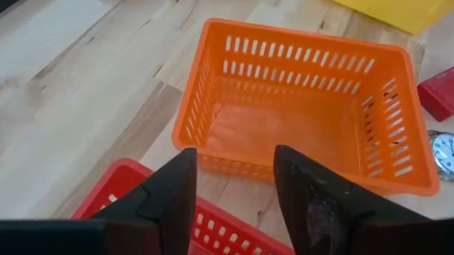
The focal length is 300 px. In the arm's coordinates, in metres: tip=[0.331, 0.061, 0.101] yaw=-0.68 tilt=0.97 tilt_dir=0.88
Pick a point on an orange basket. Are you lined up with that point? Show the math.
Orange basket: at (300, 111)
Spot straight below the gripper: (229, 205)
Offset right in the image: about 0.067 m
Offset up in the image: about 0.098 m
Image right, in the arm's axes = (cos(yaw), sin(yaw)) = (cos(-0.68), sin(-0.68)) = (0.778, -0.629)
Image up, in the arm's axes = (-sin(yaw), cos(yaw)) = (0.629, 0.778)
Move = offset right * image right + offset up * image up = 0.067 * (0.778, -0.629) + 0.098 * (0.629, 0.778) = (0.114, 0.034) m
New position = tip + move = (0.331, 0.061) + (0.114, 0.034) = (0.445, 0.095) m
Length of the move = sqrt(0.114^2 + 0.034^2) = 0.119 m
Lined up (within 0.02 m)? 0.119 >= 0.02, so no
